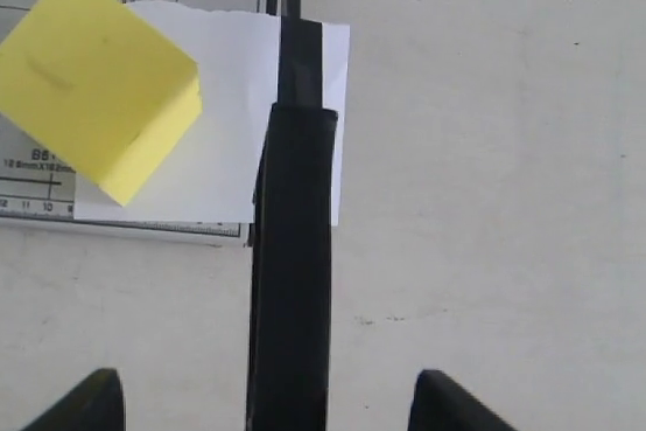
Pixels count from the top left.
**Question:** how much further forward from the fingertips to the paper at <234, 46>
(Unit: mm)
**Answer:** 196 mm

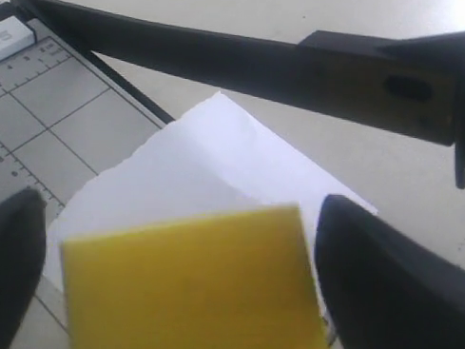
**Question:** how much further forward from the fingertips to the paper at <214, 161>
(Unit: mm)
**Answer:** 93 mm

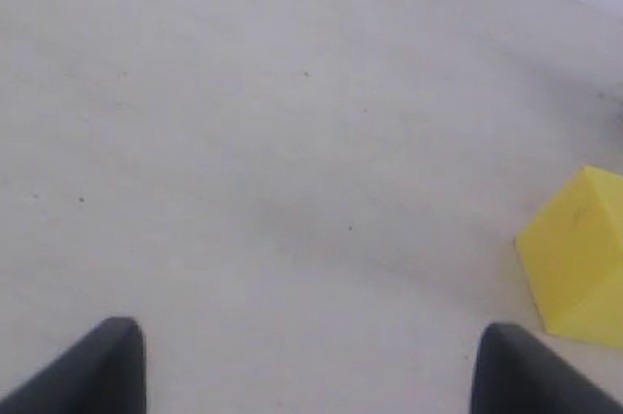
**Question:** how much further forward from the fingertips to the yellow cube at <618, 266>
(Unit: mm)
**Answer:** 214 mm

